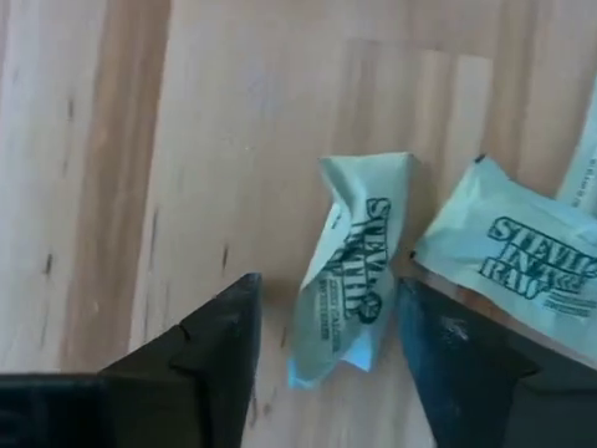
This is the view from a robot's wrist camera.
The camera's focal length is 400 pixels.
Straight-line distance, gripper fingertips to the packet at (347, 293) (cm)?

about 0.8 centimetres

